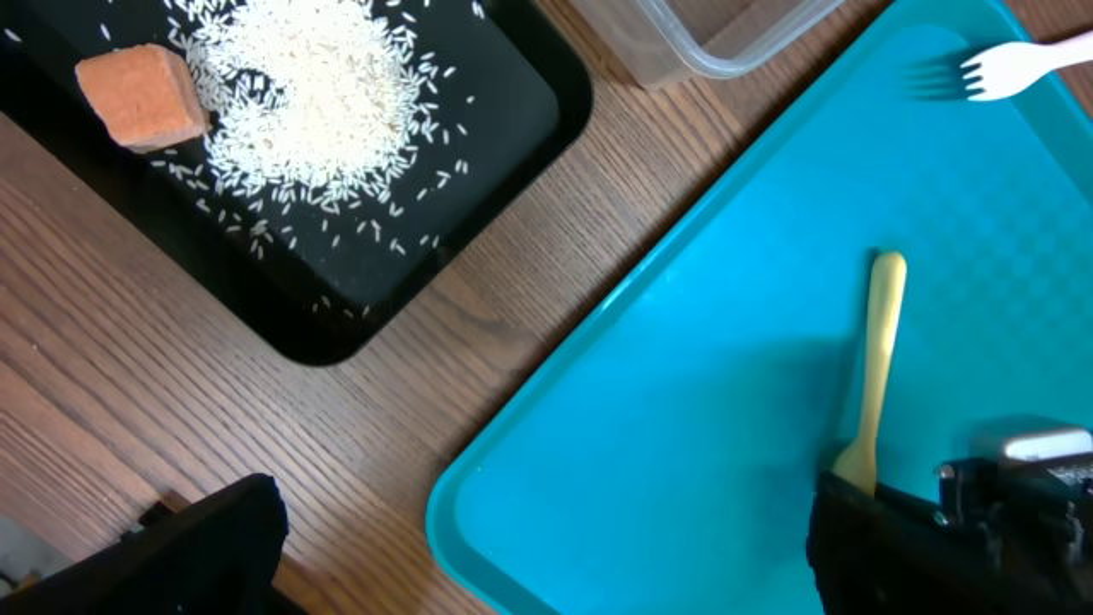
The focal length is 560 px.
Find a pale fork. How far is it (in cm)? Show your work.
Location: (1015, 62)
Edge pixels: (1022, 43), (1035, 81)
Size in pixels = √((1035 - 1022)² + (81 - 43)²) = 40 px
Physical size ≈ 2.0 cm
Distance = focal length · physical size / size in pixels = 560 · 2.0 / 40 = 28.0 cm
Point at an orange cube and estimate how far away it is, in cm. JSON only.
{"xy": [134, 79], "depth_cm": 23.3}
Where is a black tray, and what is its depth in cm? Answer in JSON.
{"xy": [521, 74], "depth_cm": 27.1}
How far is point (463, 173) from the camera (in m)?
0.277
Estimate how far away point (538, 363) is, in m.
0.303
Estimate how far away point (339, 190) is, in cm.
27.2
